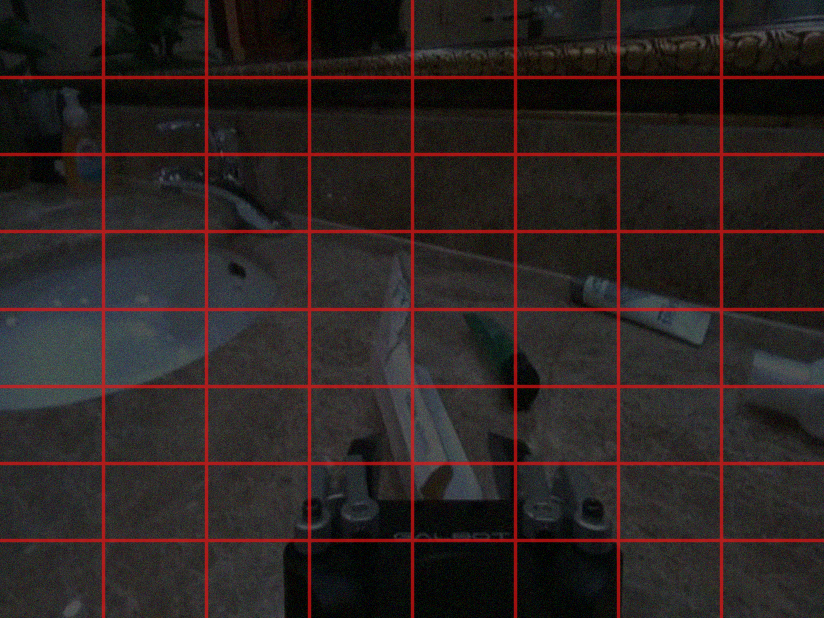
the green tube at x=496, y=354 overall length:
3.0 in
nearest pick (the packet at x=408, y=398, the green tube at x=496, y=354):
the packet
